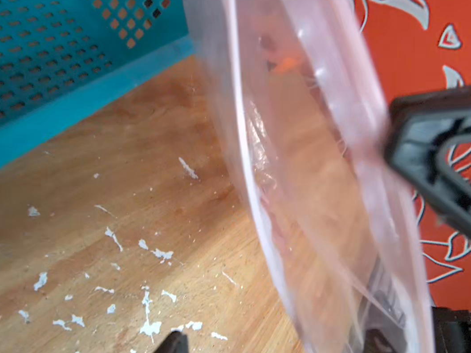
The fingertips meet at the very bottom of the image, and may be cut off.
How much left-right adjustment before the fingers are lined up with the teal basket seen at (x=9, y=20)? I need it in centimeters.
21.1 cm to the left or so.
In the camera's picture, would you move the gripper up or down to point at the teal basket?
Should be up.
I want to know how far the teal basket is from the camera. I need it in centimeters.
I'd estimate 23.7 cm.
